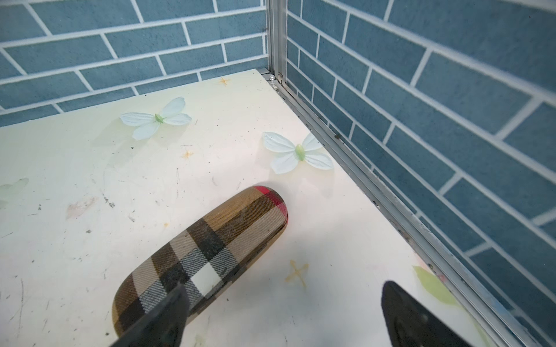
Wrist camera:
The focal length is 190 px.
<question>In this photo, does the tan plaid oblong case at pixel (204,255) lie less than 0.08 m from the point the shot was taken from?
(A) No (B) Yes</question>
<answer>A</answer>
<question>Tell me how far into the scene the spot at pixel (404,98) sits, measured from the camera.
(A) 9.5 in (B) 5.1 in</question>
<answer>A</answer>
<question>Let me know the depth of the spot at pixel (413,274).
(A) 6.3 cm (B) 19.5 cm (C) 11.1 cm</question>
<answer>B</answer>
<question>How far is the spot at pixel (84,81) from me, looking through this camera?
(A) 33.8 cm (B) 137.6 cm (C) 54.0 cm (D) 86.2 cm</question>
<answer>A</answer>
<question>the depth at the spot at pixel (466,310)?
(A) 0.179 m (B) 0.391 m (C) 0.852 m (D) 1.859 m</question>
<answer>A</answer>
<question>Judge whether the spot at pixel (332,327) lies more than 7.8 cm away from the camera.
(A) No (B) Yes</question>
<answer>B</answer>
